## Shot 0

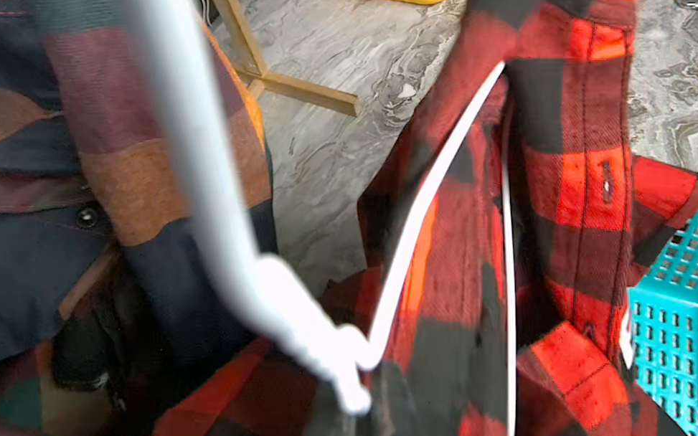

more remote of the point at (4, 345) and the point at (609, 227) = The point at (4, 345).
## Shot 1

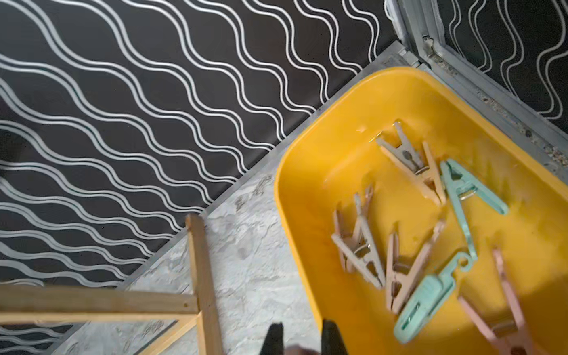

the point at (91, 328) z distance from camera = 20.4 inches.
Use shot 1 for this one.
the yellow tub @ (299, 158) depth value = 10.8 inches.
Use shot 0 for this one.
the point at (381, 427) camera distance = 3.2 inches.
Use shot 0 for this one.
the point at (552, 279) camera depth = 7.8 inches.
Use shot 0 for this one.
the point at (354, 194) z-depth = 19.5 inches.
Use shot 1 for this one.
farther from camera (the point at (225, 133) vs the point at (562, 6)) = The point at (225, 133).
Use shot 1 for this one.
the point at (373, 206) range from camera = 9.7 inches.
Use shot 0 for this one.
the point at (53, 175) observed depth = 10.6 inches.
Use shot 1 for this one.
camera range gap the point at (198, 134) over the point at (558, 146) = 6.7 inches.
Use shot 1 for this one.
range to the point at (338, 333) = 3.1 inches.
